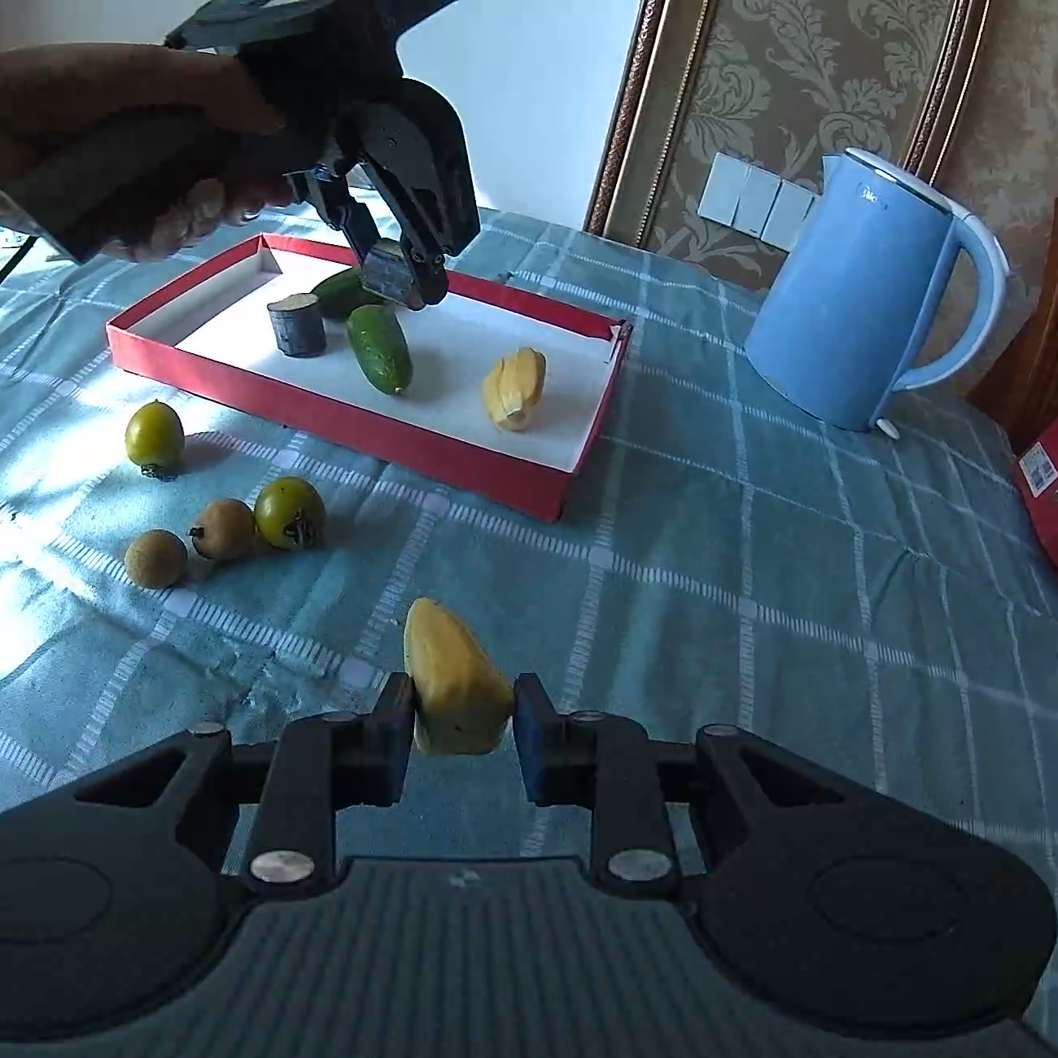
The camera sees the green tomato @ (289, 509) at a depth of 11 inches.
Of the red box @ (529, 487) and the blue kettle @ (845, 317), the one with the larger depth is the blue kettle.
